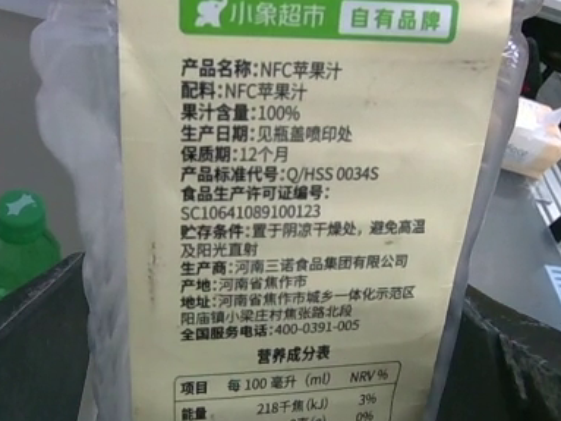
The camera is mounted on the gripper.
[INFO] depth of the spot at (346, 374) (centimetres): 10.5
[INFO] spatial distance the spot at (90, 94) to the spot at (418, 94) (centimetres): 5.0
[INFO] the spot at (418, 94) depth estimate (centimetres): 8.8
